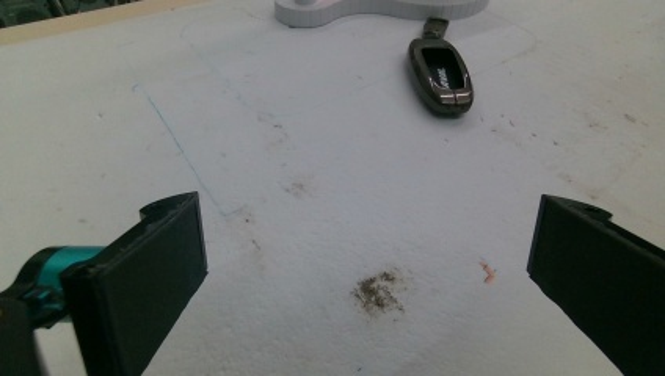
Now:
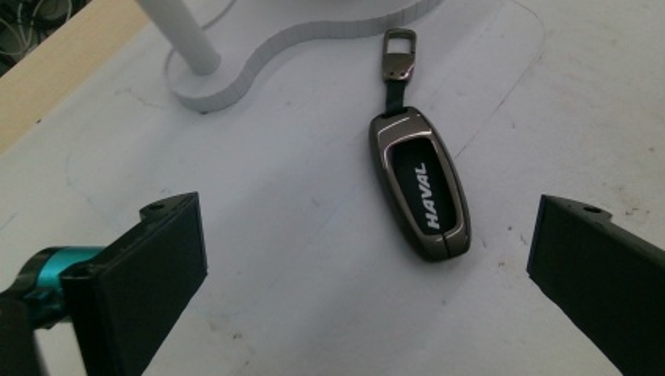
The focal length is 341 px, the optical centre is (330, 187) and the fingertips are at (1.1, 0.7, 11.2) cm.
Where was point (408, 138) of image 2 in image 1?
[437, 47]
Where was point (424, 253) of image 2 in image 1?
[437, 113]
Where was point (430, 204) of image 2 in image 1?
[445, 83]
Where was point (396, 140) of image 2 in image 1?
[427, 45]
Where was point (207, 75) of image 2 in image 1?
[303, 4]
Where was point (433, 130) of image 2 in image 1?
[455, 49]
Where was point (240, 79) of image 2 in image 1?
[326, 11]
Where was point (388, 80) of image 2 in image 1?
[426, 33]
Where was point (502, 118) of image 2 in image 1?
[503, 68]
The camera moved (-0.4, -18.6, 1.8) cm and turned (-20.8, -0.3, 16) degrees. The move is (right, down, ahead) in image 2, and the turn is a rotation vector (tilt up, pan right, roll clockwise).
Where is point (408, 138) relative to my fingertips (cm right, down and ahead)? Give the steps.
Same point in image 1: (437, 47)
Lens distortion: small
Without the rotation = (437, 47) rotated by (20.8, 0.3, -16) degrees = (394, -167)
Parallax in y = -167 - 138 = -305 px
Pixels from centre = -167 - 187 = -354 px
Depth = (focal length * move down - pixels from centre * move ahead) / parallax = (341 * (-18.6) - (-354) * 1.8) / (-305) = (-6342.6 - (-637.2)) / (-305) = -5705.4 / (-305) = 18.7 cm
Right of the camera = (x - centre x) * depth / focal length = (408 - 330) * 18.7 / 341 = 4.3 cm
Down from the camera = (y - centre y) * depth / focal length = (138 - 187) * 18.7 / 341 = -2.7 cm
From the fingertips = (right, down, depth) - fingertips = (4.3, -2.7, 18.7) - (1.1, 0.7, 11.2) = (3.2, -3.4, 7.5) cm
Would the fingertips close on that exact spot? no
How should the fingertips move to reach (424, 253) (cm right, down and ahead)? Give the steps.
Same point in image 1: (437, 113)
Lens distortion: small
Without the rotation = (437, 113) rotated by (20.8, 0.3, -16) degrees = (410, -68)
Parallax in y = -68 - 253 = -321 px
Pixels from centre = -68 - 187 = -255 px
Depth = (focal length * move down - pixels from centre * move ahead) / parallax = (341 * (-18.6) - (-255) * 1.8) / (-321) = (-6342.6 - (-459)) / (-321) = -5883.6 / (-321) = 18.3 cm
Right of the camera = (x - centre x) * depth / focal length = (424 - 330) * 18.3 / 341 = 5.0 cm
Down from the camera = (y - centre y) * depth / focal length = (253 - 187) * 18.3 / 341 = 3.5 cm
From the fingertips = (right, down, depth) - fingertips = (5.0, 3.5, 18.3) - (1.1, 0.7, 11.2) = (3.9, 2.8, 7.1) cm
Would the fingertips close on that exact spot? no
